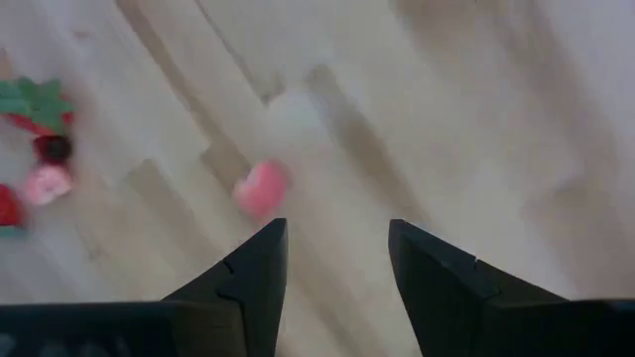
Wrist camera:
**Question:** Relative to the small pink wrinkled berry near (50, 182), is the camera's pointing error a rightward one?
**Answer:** yes

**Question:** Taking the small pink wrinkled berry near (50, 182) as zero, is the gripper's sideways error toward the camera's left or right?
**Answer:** right

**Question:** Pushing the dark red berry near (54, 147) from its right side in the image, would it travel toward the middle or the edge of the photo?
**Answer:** the edge

